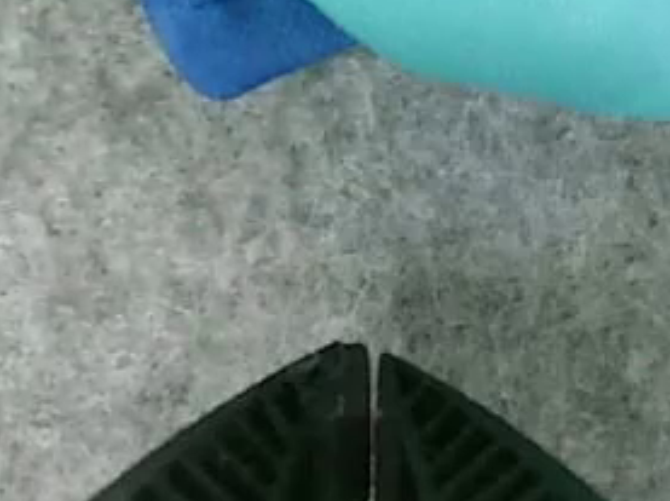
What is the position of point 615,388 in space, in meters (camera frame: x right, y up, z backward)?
(0.035, -0.017, -0.135)

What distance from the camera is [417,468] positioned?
0.11m

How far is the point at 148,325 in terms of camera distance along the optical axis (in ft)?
0.47

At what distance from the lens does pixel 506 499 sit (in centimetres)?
10.2

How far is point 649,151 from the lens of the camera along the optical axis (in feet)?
0.45

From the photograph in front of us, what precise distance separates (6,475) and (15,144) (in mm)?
42

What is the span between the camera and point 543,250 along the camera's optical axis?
0.450 ft

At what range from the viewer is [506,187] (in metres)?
0.14

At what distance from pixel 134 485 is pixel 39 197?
0.06 m

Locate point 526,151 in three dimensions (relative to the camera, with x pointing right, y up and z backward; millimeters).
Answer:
(25, 13, -138)

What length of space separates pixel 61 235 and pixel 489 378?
0.06 m

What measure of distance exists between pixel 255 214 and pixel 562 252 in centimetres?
4.0

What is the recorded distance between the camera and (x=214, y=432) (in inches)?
4.43

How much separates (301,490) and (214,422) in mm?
12

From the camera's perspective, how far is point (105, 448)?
0.14 meters

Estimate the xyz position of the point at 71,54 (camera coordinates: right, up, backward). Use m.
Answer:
(-0.035, 0.026, -0.147)

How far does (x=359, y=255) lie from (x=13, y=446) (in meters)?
0.05

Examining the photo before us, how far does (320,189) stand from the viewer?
0.14 metres
